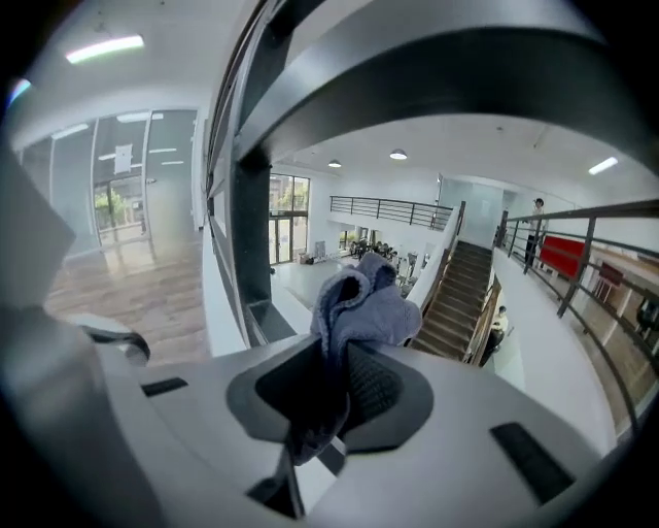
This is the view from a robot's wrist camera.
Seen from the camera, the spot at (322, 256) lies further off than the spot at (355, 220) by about 1.8 m.
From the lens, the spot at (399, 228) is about 6.1 m away.
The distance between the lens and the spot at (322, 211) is 8.7 m.
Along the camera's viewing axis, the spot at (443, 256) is 3.3 m out.
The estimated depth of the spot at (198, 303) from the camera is 0.7 m.
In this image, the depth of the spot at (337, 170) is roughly 7.7 m.
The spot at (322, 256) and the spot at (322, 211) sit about 2.7 m from each other.
